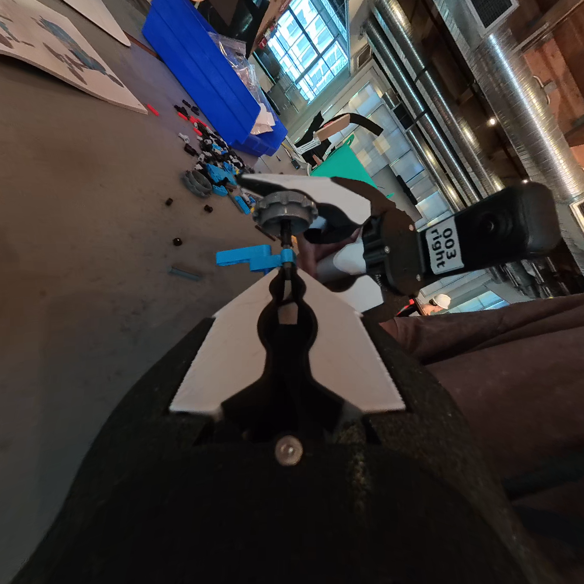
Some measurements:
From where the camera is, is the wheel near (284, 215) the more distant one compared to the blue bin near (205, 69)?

Nope

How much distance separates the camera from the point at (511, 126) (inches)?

Approx. 112.3 in

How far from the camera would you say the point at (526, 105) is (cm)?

Approx. 259.1 cm

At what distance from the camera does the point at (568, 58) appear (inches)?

Approx. 105.7 in

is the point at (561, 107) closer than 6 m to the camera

Yep

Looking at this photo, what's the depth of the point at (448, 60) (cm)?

Approx. 384.5 cm

